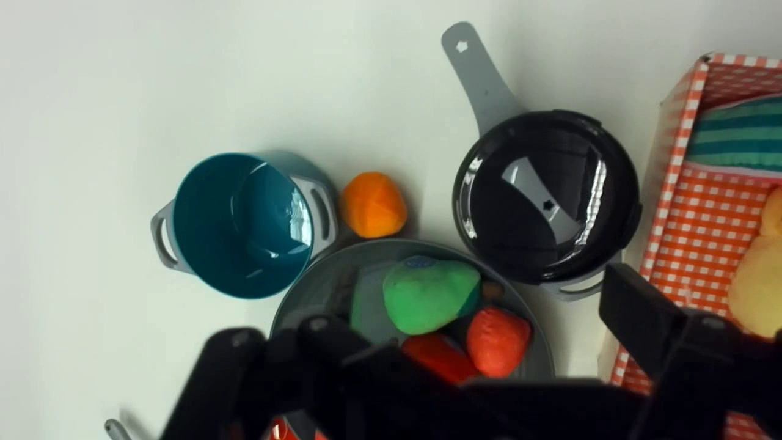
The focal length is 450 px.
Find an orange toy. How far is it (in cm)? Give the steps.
Position in the image: (374, 205)
Edges: (374, 172), (374, 238)
Span in pixels = 238 - 172 = 66 px
Actual span ≈ 5.4 cm
Depth = focal length * actual span / span in pixels = 450 * 5.4 / 66 = 36.8 cm
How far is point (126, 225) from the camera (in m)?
0.45
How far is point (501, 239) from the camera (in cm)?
29.6
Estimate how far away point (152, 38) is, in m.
0.40
